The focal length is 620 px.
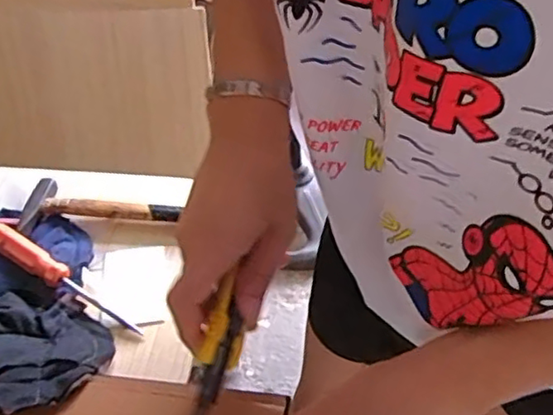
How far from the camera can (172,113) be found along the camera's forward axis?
1095 millimetres

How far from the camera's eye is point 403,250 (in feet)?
1.133

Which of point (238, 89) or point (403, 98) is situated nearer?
point (403, 98)

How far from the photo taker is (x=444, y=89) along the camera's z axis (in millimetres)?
232

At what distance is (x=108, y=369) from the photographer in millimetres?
488

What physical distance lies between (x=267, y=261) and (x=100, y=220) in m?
0.257

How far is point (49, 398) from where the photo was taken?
41.5 centimetres

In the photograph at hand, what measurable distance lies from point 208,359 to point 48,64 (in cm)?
89.5

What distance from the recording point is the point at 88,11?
3.611 ft

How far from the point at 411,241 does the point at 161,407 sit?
0.212 metres

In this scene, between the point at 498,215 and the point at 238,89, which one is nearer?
the point at 498,215

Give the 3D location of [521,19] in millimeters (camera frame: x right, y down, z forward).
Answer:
(75, -57, 192)

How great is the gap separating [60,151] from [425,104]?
98.7 centimetres

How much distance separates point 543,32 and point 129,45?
3.273 feet

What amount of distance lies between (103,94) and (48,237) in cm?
58.2

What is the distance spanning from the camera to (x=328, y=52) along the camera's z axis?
32.5 centimetres

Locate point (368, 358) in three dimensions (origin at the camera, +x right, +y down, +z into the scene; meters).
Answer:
(0.089, 0.146, 0.589)

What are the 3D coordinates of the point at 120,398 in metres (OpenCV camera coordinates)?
(-0.108, 0.133, 0.427)

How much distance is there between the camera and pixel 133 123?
3.627 feet

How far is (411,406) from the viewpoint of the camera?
327 millimetres

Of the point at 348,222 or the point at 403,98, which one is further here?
the point at 348,222
